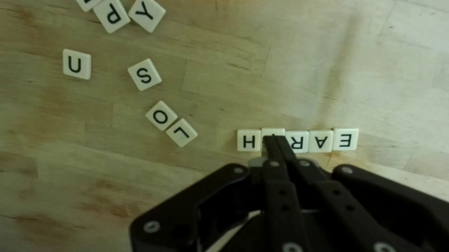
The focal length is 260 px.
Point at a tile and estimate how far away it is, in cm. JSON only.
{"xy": [161, 116], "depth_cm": 20.2}
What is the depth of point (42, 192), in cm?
24.2
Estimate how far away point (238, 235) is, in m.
0.085
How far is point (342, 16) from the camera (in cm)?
17.1
